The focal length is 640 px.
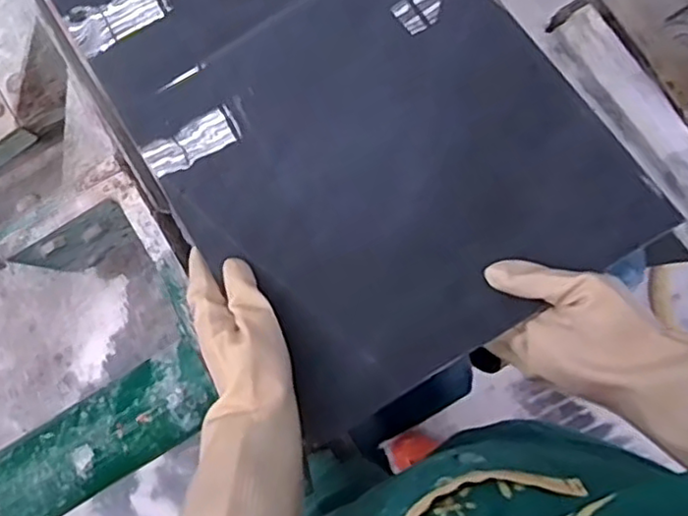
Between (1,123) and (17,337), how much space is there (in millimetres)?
527

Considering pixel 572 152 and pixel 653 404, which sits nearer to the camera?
pixel 653 404

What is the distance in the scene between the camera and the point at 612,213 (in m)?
0.497

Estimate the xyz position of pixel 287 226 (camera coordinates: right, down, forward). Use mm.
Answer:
(-47, -25, 493)

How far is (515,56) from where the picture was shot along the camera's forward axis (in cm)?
52.1

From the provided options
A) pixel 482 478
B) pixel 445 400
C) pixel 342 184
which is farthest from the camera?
pixel 445 400

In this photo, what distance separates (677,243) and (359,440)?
305mm

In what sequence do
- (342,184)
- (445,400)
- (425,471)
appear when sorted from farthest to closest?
(445,400)
(342,184)
(425,471)

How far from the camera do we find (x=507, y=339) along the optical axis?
19.97 inches

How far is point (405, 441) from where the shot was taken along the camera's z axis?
1.245m

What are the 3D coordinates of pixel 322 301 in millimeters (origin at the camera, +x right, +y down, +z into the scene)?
(-19, 31, 475)

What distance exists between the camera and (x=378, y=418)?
54.8cm

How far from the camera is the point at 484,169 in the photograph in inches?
19.72

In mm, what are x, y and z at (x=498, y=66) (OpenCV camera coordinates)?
(113, -148, 519)

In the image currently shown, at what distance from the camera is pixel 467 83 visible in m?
0.515

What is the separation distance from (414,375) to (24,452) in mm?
390

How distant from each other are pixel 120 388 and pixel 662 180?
0.506 metres

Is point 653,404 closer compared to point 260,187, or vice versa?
point 653,404

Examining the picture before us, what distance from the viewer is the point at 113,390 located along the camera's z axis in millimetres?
601

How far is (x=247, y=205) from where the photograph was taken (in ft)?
1.632

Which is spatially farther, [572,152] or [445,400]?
[445,400]

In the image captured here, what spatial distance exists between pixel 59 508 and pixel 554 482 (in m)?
0.441

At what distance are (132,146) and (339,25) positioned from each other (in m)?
0.197
